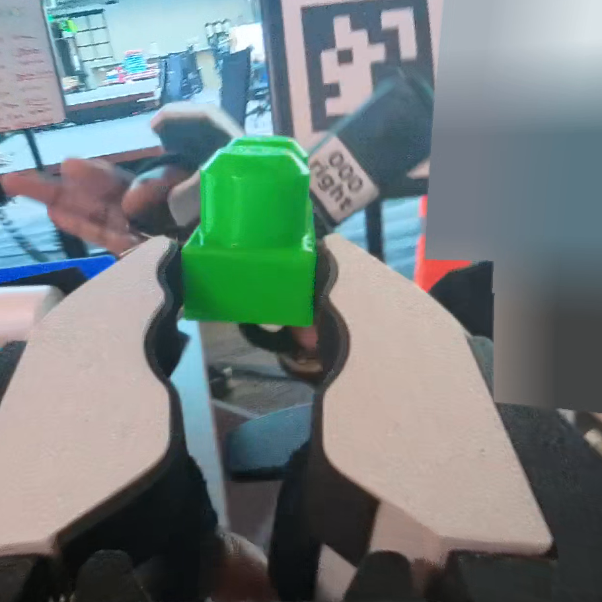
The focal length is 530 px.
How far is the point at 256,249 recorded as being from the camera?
119mm

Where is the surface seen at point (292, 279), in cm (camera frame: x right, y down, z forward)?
(-0.3, -0.5, 12.0)

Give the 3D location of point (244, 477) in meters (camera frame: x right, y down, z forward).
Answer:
(-0.056, 0.159, 0.488)

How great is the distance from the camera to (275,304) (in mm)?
123

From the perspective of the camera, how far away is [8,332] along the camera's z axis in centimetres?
48.9

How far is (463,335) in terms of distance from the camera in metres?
0.097

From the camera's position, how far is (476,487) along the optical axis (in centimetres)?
7.2

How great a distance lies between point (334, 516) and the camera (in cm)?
7.5

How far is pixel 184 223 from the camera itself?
0.228m

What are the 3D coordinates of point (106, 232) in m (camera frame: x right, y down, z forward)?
(-0.089, -0.031, 0.230)

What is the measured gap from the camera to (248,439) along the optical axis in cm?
52.0

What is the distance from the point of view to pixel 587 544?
6.6 cm
